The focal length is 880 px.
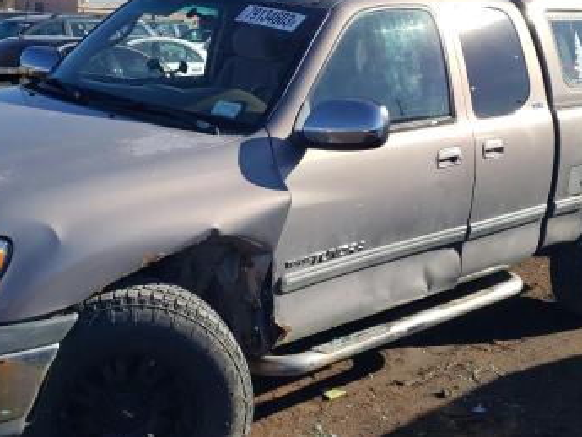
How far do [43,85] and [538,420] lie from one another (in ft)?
9.14

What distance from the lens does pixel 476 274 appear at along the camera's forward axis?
4.48 m

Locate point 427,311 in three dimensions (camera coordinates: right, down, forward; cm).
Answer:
(65, 44, 427)

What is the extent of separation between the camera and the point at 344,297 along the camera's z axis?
370cm

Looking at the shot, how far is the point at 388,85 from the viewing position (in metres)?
3.89

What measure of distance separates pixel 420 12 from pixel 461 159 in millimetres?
705

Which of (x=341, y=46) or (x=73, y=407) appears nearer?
(x=73, y=407)

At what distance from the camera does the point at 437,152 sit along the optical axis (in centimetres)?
395

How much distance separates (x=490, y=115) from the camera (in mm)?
4293

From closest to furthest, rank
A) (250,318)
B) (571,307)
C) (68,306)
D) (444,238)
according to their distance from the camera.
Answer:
(68,306), (250,318), (444,238), (571,307)

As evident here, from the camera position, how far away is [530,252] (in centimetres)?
479

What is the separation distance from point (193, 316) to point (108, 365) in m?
0.33

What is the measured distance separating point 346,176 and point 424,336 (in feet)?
6.22

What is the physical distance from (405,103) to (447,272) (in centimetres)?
85

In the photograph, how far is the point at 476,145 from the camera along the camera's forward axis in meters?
4.16

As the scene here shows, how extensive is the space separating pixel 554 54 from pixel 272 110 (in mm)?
2029

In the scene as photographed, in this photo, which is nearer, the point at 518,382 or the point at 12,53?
the point at 518,382

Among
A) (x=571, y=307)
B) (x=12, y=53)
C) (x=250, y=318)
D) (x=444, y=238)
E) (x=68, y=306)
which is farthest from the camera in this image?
(x=12, y=53)

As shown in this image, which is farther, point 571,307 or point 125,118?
point 571,307

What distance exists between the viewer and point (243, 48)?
3.78 metres

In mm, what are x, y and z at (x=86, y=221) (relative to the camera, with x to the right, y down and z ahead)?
(-640, 11, 2747)

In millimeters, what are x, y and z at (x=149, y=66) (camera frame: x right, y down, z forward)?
(-655, -701, 4060)

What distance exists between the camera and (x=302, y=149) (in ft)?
11.1
